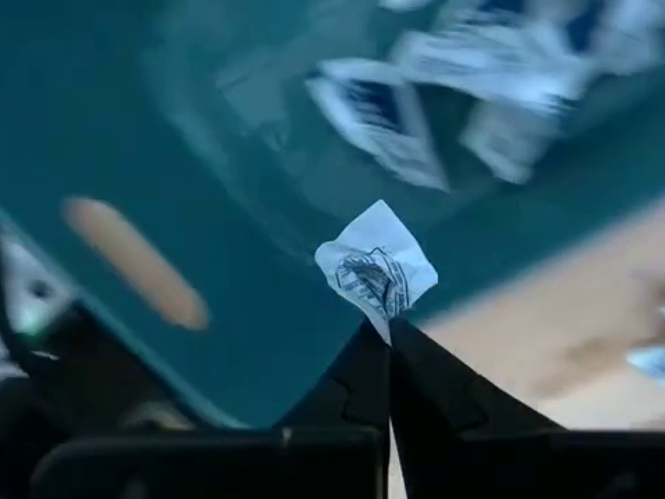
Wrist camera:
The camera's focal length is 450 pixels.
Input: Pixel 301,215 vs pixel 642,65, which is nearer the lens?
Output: pixel 642,65
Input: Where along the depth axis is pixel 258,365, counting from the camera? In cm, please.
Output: 15.5
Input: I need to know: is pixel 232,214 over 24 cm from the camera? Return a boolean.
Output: False
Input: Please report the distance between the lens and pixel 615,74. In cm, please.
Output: 13.8
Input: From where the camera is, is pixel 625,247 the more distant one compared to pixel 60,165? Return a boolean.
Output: True
